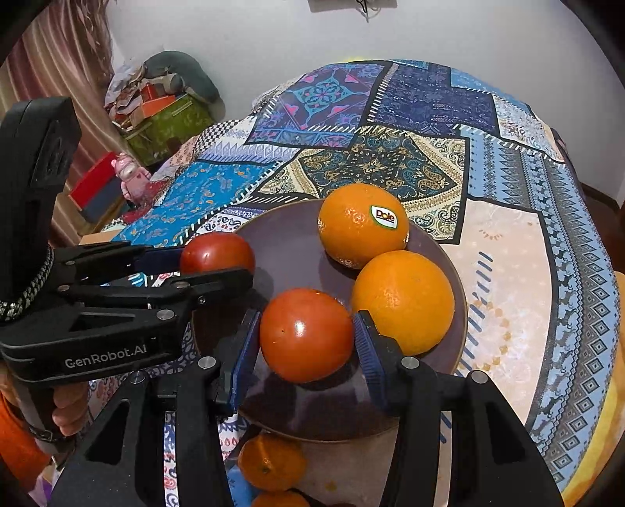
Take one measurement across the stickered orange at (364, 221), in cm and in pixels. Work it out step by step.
True span ≈ 6.2 cm
Opposite edges: (321, 242), (401, 204)
Span in pixels = sqrt((401 - 321)^2 + (242 - 204)^2) = 89 px
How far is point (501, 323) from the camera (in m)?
0.12
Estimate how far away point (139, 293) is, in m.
0.08
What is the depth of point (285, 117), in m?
0.38
